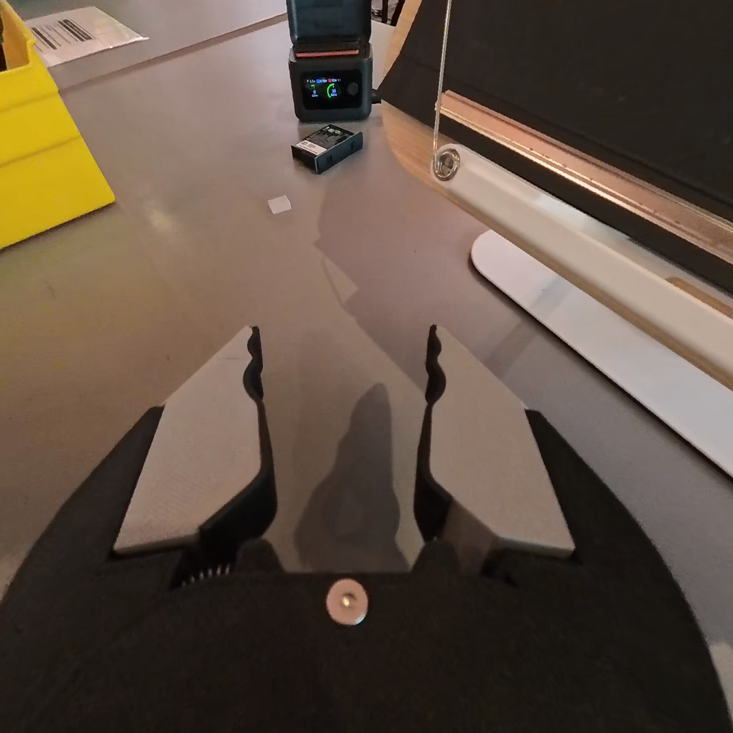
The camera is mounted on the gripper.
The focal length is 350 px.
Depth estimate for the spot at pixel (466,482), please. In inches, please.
2.9 in
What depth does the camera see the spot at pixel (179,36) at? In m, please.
0.469 m
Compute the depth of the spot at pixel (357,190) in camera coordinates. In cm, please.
28.8 cm
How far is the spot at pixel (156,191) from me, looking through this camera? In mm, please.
286 mm
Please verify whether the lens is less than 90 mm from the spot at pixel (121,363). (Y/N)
N
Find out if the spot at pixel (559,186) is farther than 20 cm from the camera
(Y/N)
N
